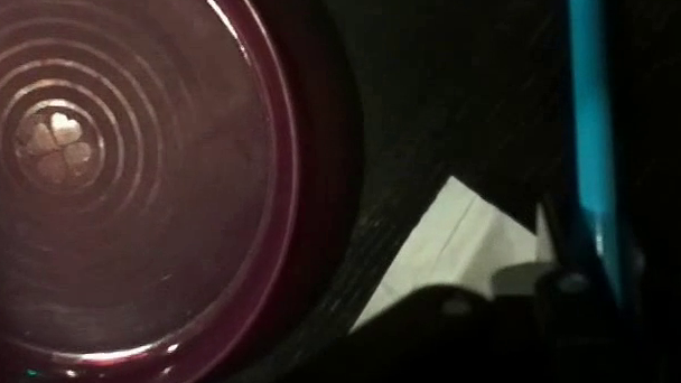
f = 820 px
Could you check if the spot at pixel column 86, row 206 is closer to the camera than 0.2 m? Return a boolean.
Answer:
False
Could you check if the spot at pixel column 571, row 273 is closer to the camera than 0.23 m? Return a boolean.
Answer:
True
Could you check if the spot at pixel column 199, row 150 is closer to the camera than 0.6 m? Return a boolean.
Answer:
True
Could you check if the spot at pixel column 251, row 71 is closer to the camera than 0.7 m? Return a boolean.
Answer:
True
